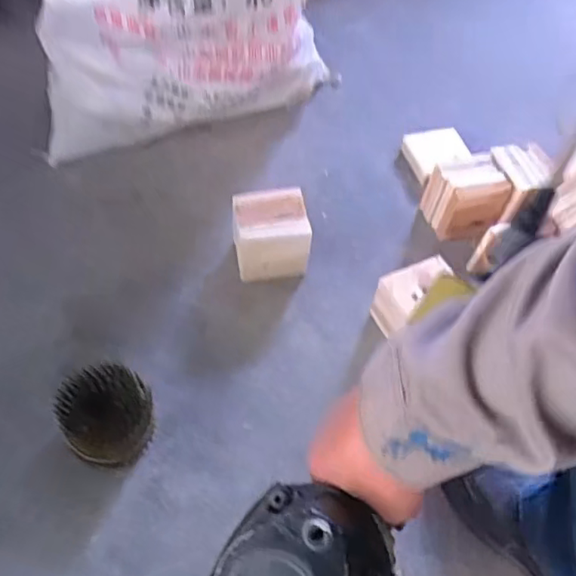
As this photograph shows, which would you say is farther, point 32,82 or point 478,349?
point 32,82

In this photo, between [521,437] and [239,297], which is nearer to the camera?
[521,437]

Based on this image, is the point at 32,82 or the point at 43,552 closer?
the point at 43,552

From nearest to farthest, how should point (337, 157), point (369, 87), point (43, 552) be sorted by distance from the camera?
point (43, 552) → point (337, 157) → point (369, 87)

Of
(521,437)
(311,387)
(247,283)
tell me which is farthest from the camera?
(247,283)

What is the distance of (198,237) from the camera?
0.832 m

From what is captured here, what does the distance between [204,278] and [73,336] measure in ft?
0.594

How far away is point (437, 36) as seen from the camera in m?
1.195

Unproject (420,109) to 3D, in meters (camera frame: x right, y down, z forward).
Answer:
(0.265, -0.356, 1.206)

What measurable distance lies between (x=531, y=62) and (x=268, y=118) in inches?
25.84

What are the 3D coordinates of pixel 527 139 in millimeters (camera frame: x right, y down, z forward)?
(550, -341, 1386)

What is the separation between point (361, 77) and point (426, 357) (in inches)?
33.49

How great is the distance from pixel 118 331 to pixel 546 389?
586mm

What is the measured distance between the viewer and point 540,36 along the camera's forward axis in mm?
1225

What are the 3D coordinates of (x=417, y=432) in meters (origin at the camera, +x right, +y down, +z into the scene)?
(0.078, 0.087, 0.360)

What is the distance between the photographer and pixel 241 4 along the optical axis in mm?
733

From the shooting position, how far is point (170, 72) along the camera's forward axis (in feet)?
2.713

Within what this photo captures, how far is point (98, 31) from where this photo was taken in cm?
81.0

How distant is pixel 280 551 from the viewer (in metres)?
0.361

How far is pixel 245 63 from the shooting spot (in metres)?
0.808

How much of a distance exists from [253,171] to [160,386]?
1.167 feet

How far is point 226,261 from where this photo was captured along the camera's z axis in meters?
0.822

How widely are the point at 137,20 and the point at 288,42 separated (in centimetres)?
19.4
